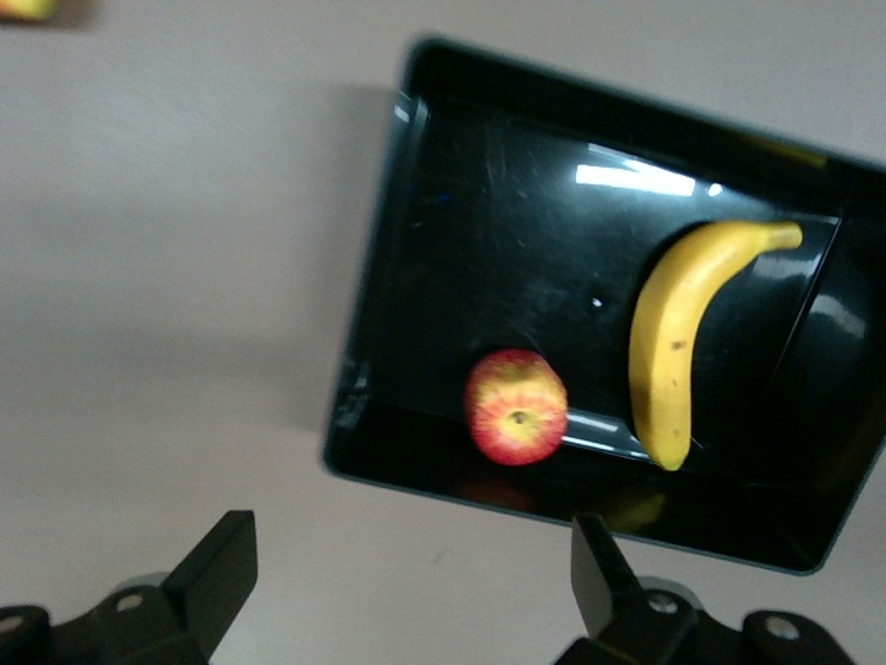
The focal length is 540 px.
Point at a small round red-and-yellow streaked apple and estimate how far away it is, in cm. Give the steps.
Position in the image: (515, 394)
Opposite edges: (515, 349), (515, 464)
Apparent size = 464 - 349 = 115 px
Actual size ≈ 7.7 cm
Distance from the camera = focal length * actual size / apparent size = 540 * 7.7 / 115 = 36.2 cm
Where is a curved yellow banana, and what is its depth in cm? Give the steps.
Position in the image: (712, 252)
Opposite edges: (635, 426), (745, 221)
Apparent size = sqrt((745 - 635)^2 + (426 - 221)^2) = 233 px
Actual size ≈ 15.8 cm
Distance from the camera = focal length * actual size / apparent size = 540 * 15.8 / 233 = 36.6 cm
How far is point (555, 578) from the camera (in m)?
0.455
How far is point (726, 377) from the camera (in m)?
0.404
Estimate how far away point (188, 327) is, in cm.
39.2
